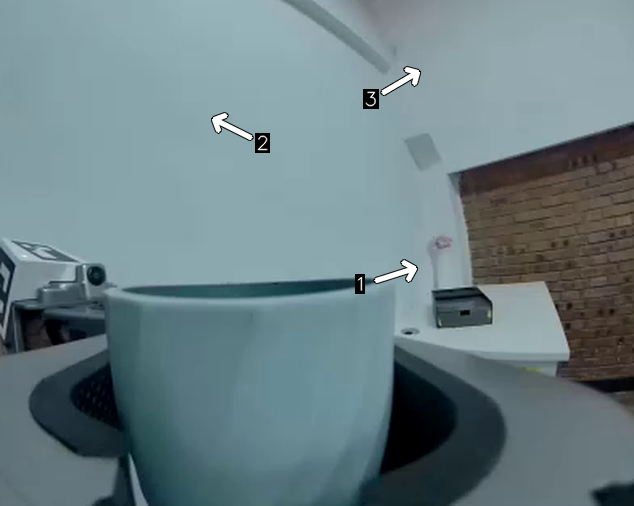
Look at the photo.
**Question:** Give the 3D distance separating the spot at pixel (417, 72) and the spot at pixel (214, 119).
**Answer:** 1390 mm.

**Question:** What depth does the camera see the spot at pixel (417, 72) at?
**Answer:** 1227 mm.

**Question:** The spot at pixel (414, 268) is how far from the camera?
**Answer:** 1187 mm.

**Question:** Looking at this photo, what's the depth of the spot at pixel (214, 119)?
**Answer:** 470 mm.

